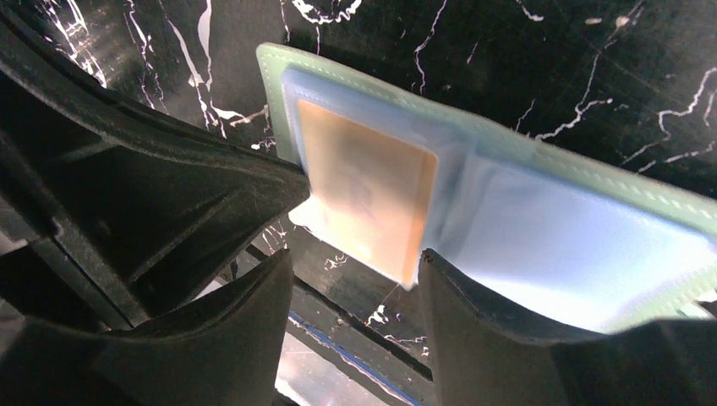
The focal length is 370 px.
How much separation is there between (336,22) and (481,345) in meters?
0.102

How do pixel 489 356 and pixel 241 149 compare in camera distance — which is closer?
pixel 489 356

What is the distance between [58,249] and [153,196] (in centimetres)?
2.9

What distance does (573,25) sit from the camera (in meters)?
0.084

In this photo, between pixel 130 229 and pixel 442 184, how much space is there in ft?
0.339

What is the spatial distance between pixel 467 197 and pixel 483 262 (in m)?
0.033

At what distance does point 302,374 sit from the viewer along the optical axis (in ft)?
1.701

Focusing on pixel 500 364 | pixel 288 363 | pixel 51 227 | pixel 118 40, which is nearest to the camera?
pixel 500 364

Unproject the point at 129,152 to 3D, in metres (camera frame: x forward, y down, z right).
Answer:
(0.102, -0.015, -0.064)

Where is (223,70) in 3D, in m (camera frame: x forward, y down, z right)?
(0.164, -0.061, -0.061)

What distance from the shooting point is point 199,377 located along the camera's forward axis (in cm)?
6.4

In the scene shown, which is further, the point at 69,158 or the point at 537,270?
the point at 537,270

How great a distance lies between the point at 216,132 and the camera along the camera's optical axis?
20.3 centimetres

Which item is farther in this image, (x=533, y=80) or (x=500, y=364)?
(x=533, y=80)

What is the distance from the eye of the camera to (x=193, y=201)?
12.4cm

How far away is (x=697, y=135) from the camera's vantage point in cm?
8.6

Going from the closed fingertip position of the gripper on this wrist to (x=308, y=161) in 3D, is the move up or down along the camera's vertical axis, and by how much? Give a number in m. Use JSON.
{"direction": "up", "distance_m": 0.038}

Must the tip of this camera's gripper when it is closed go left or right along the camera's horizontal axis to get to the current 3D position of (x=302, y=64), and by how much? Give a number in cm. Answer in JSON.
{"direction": "left", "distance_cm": 1.9}

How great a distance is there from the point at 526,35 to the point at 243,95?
12.2cm

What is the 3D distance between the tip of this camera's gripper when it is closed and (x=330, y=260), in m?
0.086

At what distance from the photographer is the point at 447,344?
0.332 feet

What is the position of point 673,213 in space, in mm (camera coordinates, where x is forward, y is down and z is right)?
(96, 2, 84)

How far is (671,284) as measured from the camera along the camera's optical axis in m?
0.108

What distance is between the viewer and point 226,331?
0.075m

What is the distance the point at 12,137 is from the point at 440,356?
0.121 m

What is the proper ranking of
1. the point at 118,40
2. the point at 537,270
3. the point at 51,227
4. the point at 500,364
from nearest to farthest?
the point at 500,364 → the point at 51,227 → the point at 537,270 → the point at 118,40

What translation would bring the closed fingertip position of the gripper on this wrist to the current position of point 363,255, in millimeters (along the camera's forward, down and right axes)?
(39, 6, 4)
